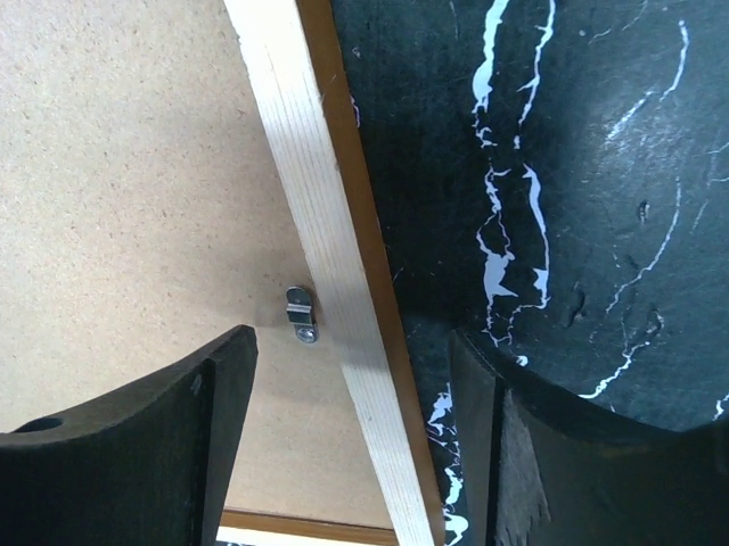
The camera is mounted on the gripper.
The direct distance between the small metal clip at pixel (299, 313) and point (259, 267) works out to 0.018 m.
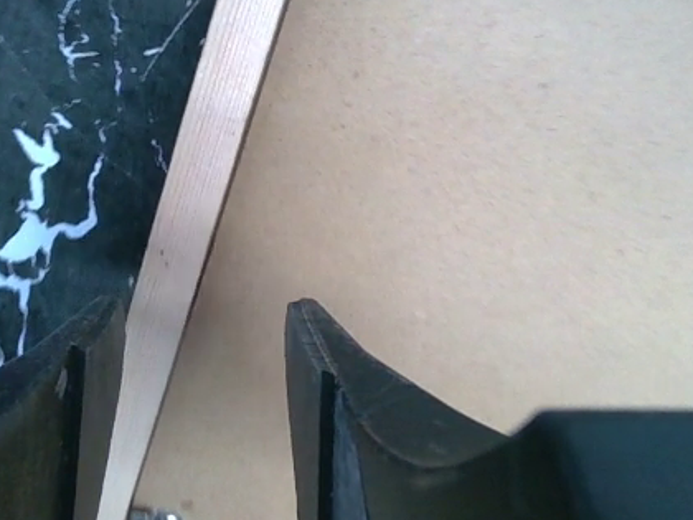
The direct distance between the pale rail at pixel (230, 108) and point (538, 340) works out to 0.103 m.
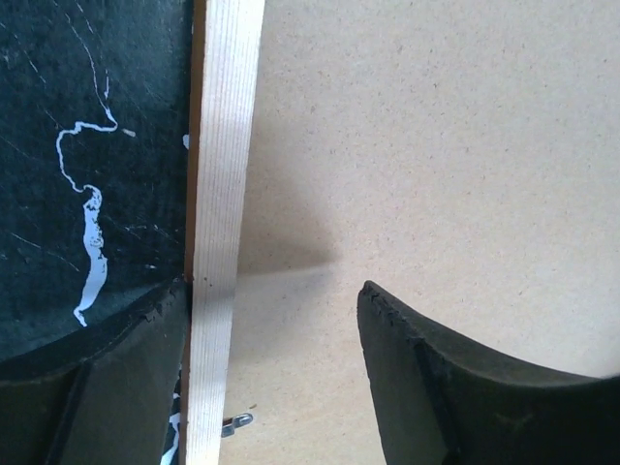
The direct distance between the board at pixel (477, 145) and point (540, 108) works out to 0.030 m.
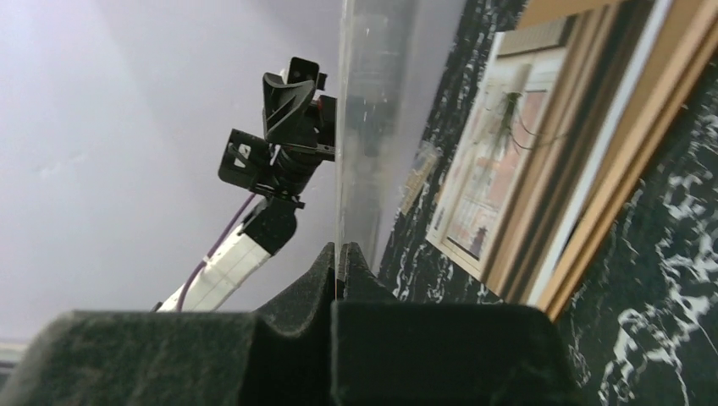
The direct distance between point (420, 260) and point (336, 52) works out to 0.483 m.
